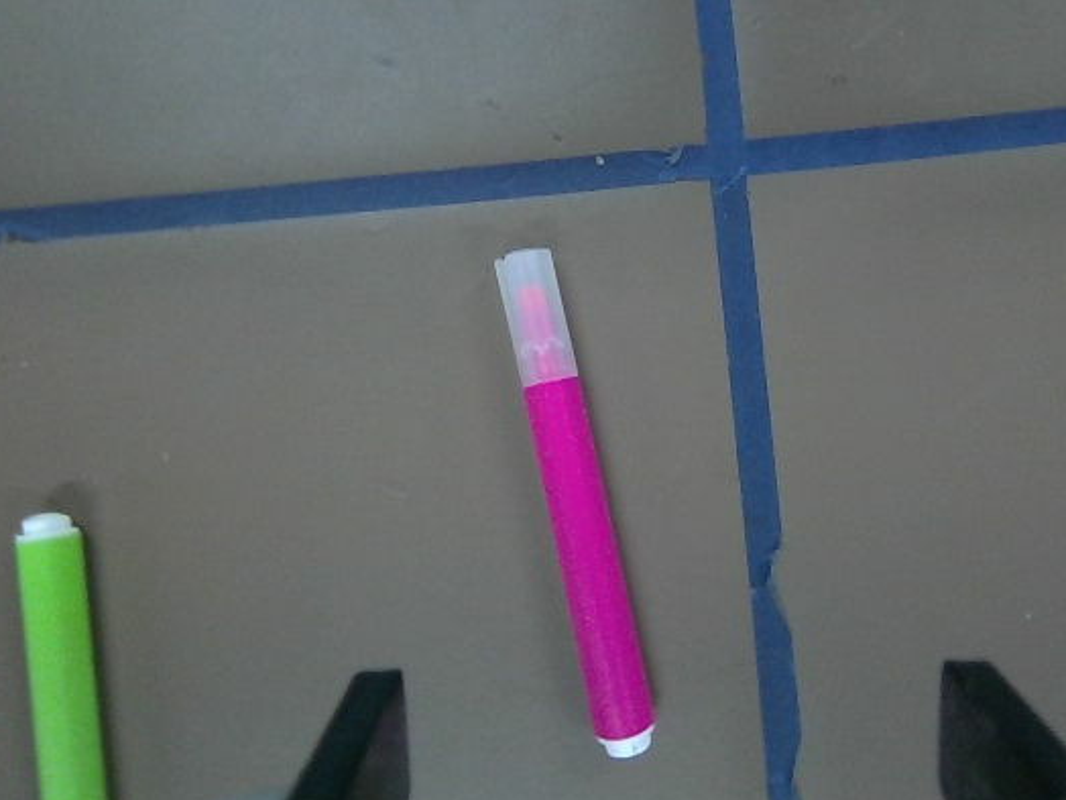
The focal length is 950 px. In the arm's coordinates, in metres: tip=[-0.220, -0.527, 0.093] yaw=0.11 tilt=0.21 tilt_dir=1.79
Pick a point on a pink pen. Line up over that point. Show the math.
Pink pen: pixel (601, 609)
Going straight down, the gripper lands at: (653, 606)
Gap right in the picture ≈ -0.014 m
Gap up in the picture ≈ 0.002 m
Picture right, in the arm's axes = (cos(yaw), sin(yaw)) = (cos(0.11), sin(0.11)) = (0.994, 0.110)
Picture up, in the arm's axes = (-sin(yaw), cos(yaw)) = (-0.110, 0.994)
Move = gap right × picture right + gap up × picture up = -0.014 × (0.994, 0.110) + 0.002 × (-0.110, 0.994) = (-0.014, 0.000) m
Target = tip + move = (-0.220, -0.527) + (-0.014, 0.000) = (-0.234, -0.527) m
Distance to move = √((-0.014)² + 0.000²) = 0.014 m
Lined up to begin with (within 0.02 m)? 0.014 < 0.02, so yes
